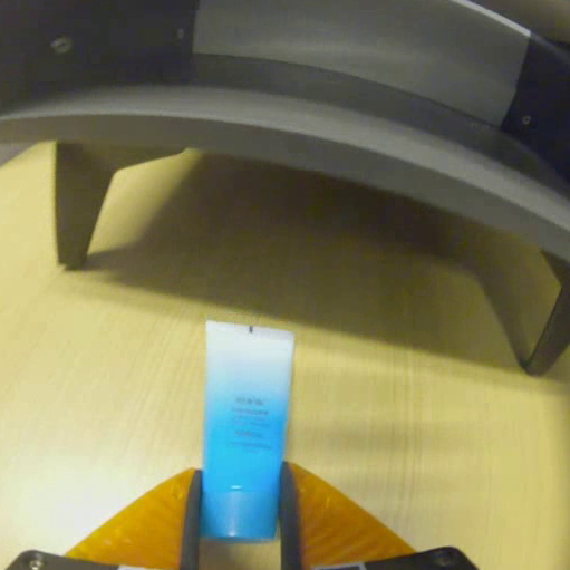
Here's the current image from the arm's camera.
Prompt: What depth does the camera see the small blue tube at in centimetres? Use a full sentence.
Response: Looking through the camera, the small blue tube is about 14.6 centimeters away.

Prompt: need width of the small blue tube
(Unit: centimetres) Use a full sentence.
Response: The span of the small blue tube from edge to edge is 3.2 centimeters.

